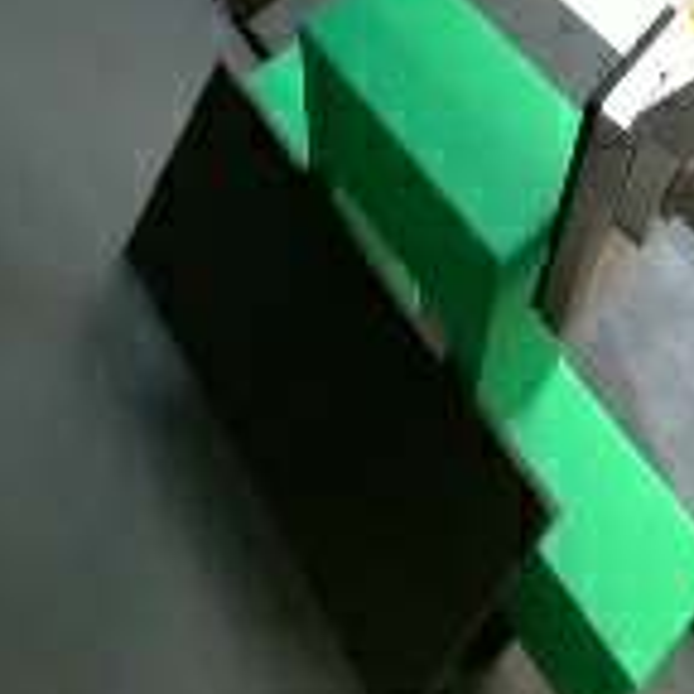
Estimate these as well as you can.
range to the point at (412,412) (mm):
159
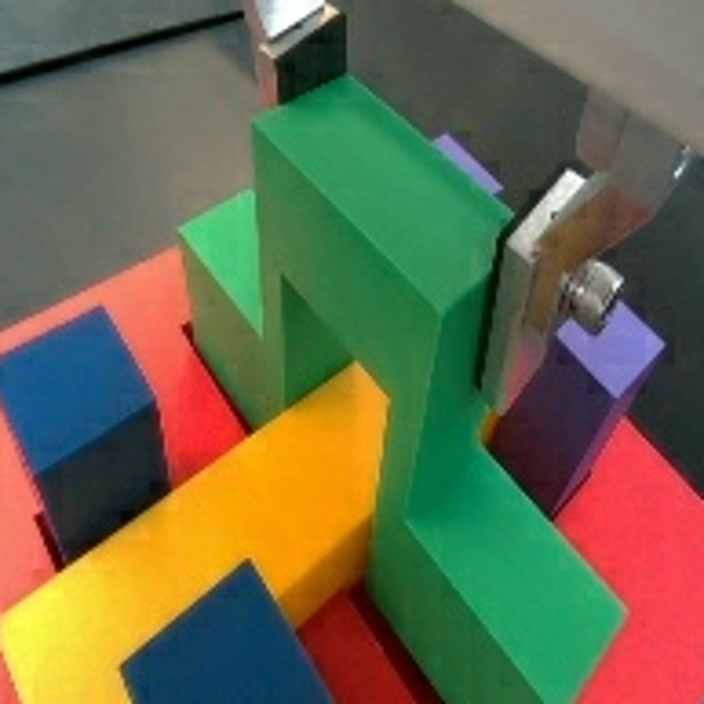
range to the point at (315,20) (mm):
137
